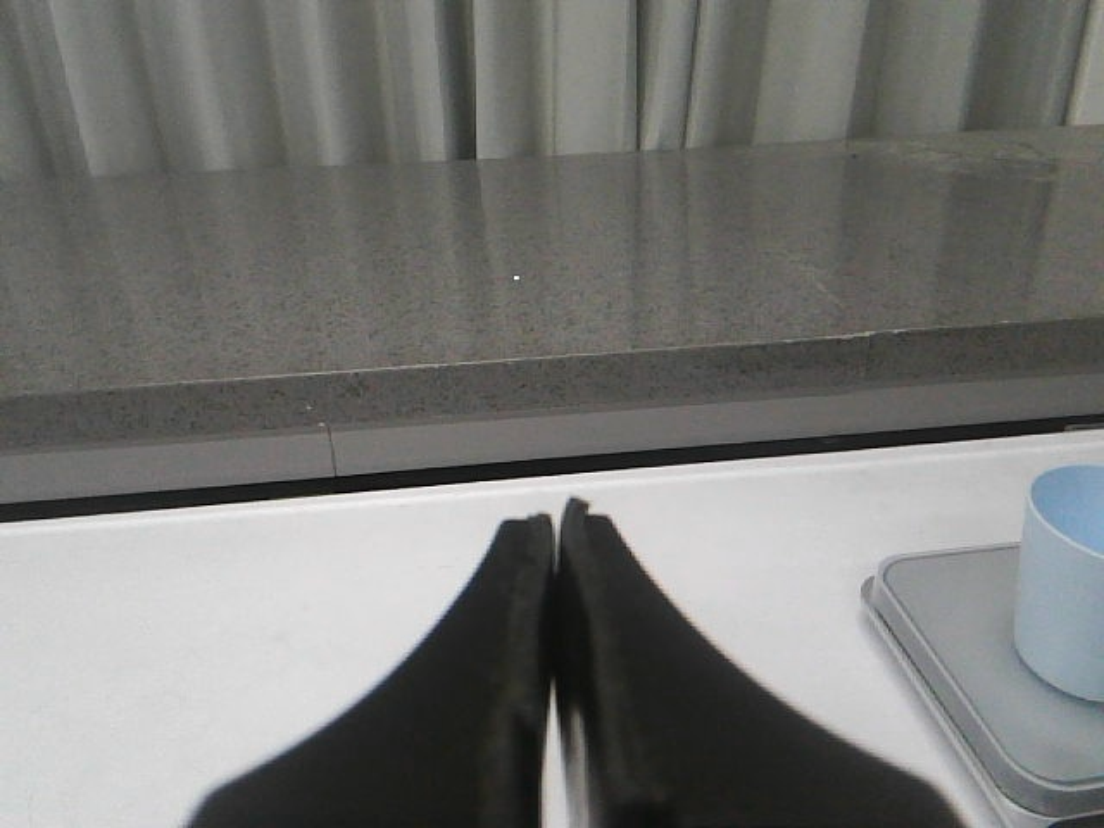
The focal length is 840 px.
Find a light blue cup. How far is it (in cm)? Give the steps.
Position in the image: (1060, 599)
Opposite edges: (1059, 468), (1059, 689)
Size in pixels = 689 - 468 = 221 px
True size ~ 9.5 cm
Depth = focal length * true size / size in pixels = 840 * 9.5 / 221 = 36.1 cm
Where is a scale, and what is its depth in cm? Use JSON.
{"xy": [1028, 740], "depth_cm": 34.9}
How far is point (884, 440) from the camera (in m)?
0.623
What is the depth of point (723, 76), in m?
1.120
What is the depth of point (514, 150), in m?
1.131
